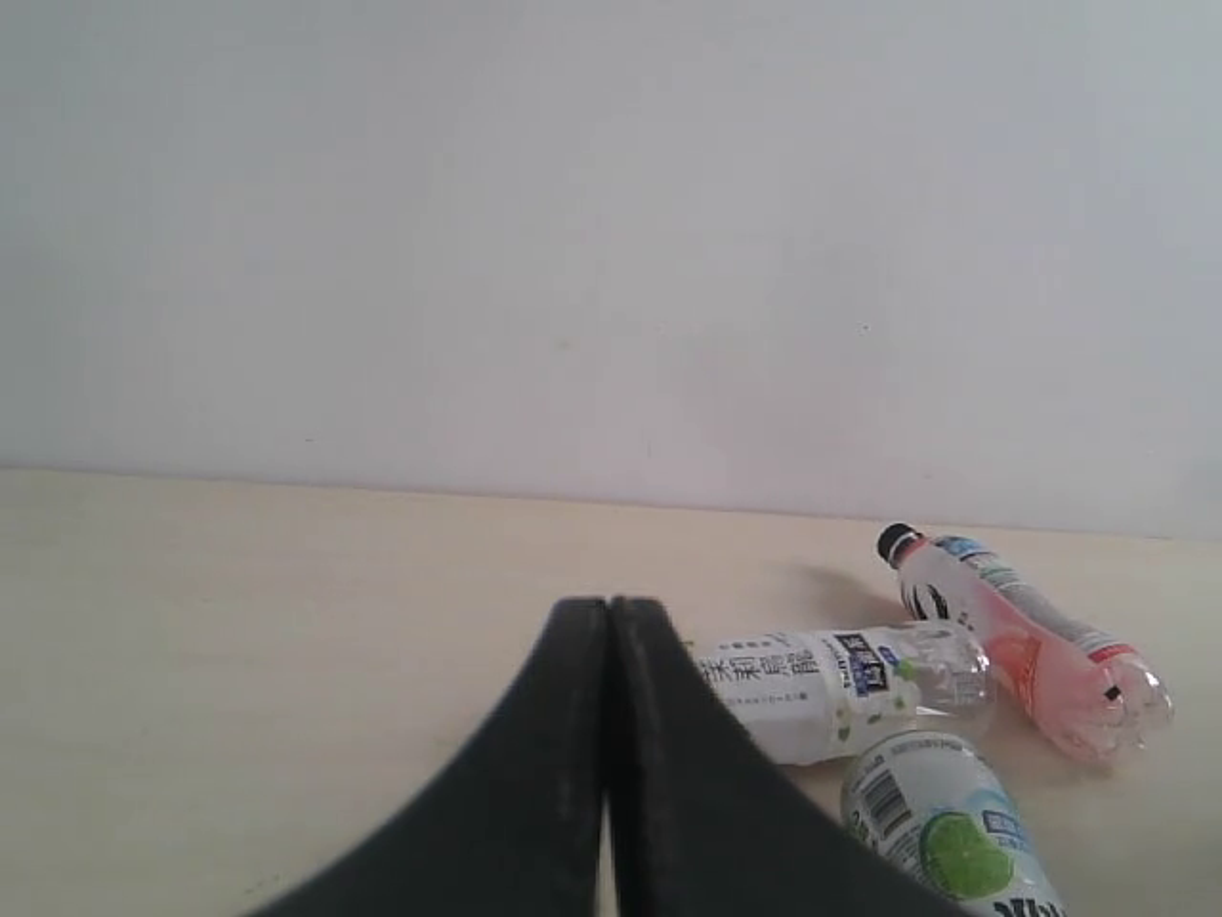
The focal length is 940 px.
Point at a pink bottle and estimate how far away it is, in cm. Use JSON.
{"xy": [1022, 640], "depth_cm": 52.2}
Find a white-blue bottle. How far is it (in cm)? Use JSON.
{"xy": [839, 690], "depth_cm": 45.5}
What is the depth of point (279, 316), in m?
0.62
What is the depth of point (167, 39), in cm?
54.4
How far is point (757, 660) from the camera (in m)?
0.45
